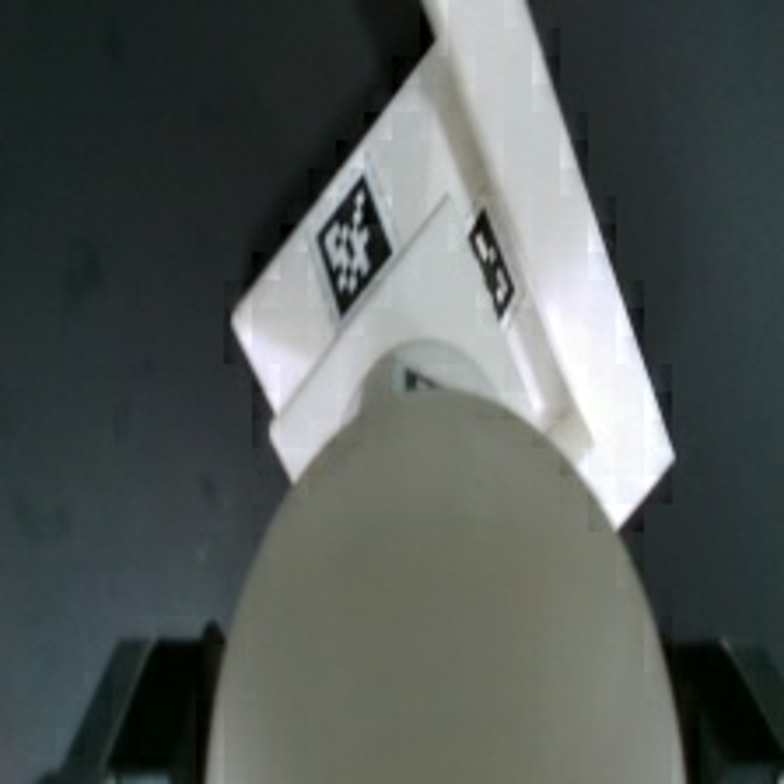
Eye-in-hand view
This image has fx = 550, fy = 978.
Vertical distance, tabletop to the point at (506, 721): 14.4 cm.
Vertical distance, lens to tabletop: 19.8 cm.
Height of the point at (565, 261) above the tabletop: 3.0 cm.
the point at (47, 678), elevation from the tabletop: 0.0 cm.
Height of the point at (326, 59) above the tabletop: 0.0 cm.
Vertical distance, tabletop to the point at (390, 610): 13.9 cm.
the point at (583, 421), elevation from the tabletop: 2.6 cm.
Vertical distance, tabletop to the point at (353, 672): 14.1 cm.
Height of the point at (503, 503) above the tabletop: 13.3 cm.
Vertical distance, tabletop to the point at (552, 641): 14.1 cm.
